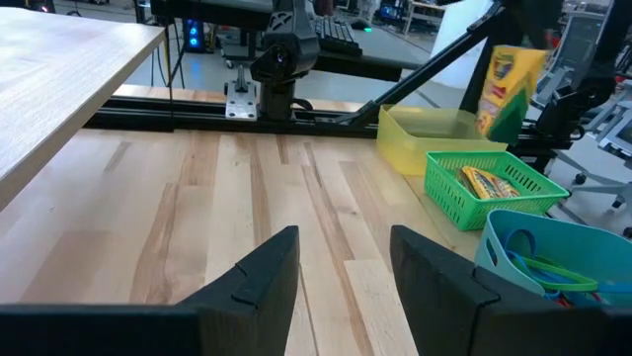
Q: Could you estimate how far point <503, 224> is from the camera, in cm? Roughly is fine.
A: 33 centimetres
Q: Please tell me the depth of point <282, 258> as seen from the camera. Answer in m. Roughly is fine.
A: 0.08 metres
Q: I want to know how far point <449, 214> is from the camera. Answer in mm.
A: 404 millimetres
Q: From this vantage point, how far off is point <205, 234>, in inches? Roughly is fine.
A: 13 inches
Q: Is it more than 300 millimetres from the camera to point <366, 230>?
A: yep
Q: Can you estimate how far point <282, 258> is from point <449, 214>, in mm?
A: 371 millimetres
